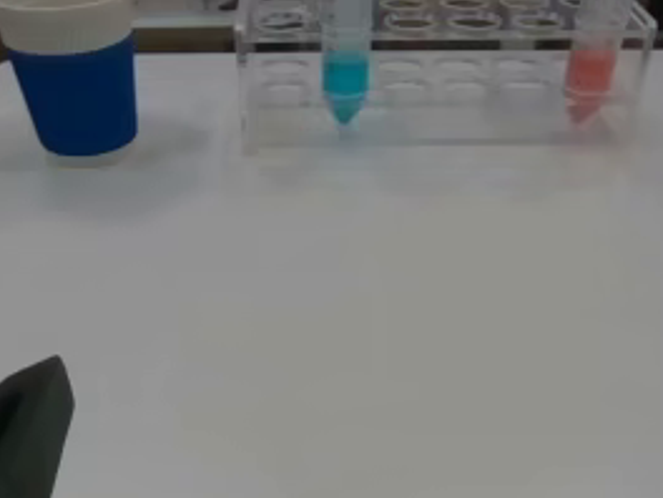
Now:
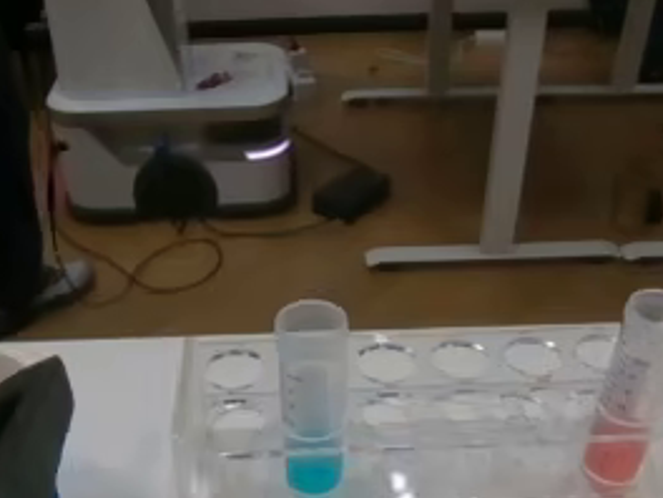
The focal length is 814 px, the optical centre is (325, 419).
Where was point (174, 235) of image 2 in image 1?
hidden
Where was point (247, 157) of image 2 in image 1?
hidden
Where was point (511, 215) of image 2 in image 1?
hidden
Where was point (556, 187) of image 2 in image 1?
hidden
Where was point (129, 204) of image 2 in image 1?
hidden
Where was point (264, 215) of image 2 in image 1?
hidden
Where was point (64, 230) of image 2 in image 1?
hidden
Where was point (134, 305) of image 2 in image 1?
hidden
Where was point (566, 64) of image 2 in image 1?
hidden
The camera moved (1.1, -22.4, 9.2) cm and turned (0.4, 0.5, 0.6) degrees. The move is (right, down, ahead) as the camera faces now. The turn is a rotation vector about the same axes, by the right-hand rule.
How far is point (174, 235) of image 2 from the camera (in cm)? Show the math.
In image 1: hidden, so can't triangulate
Depth by eye ≈ 198.4 cm
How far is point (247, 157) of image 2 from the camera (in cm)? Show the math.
In image 1: hidden, so can't triangulate
Depth by eye ≈ 192.3 cm
